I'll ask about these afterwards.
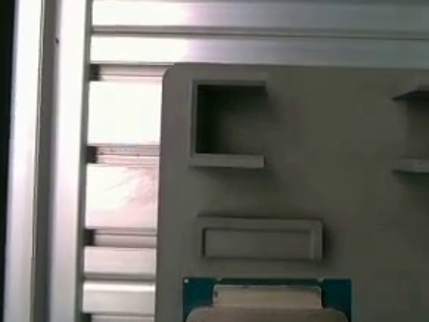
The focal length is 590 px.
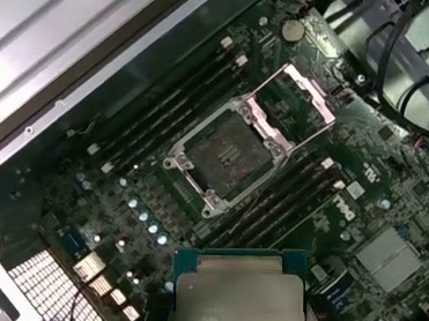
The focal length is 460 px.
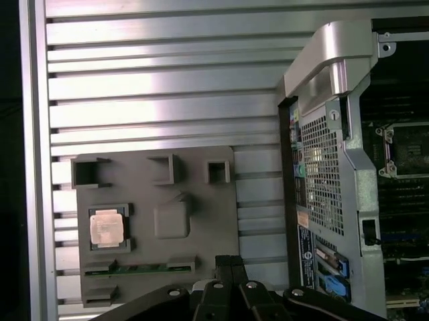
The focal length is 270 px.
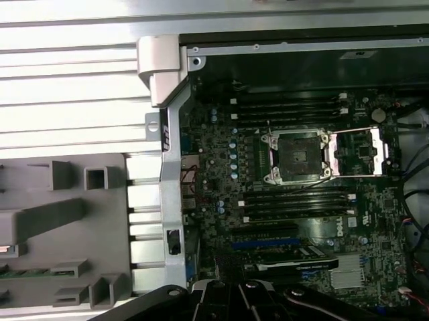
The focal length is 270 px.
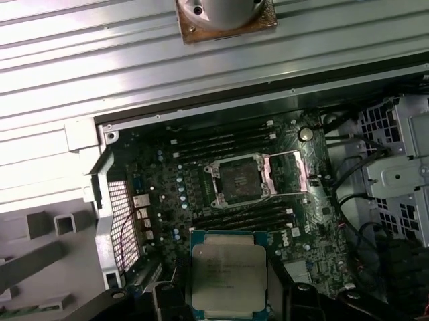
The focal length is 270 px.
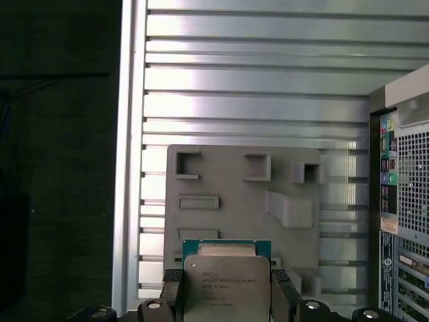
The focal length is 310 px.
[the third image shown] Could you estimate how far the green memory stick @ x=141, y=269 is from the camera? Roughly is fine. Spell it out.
Fourteen inches
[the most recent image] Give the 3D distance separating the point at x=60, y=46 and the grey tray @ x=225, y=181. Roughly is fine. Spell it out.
Forty-seven inches
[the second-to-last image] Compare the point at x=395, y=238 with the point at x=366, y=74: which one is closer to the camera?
The point at x=366, y=74
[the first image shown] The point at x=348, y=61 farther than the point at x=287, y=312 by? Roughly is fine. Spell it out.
Five inches
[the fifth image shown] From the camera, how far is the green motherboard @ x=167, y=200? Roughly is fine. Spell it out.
Sixteen inches
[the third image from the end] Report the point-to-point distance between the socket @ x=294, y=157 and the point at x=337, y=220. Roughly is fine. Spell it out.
Four inches
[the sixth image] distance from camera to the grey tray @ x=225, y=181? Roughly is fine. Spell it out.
Seventeen inches
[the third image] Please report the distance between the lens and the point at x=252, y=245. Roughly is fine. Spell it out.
Fifteen inches
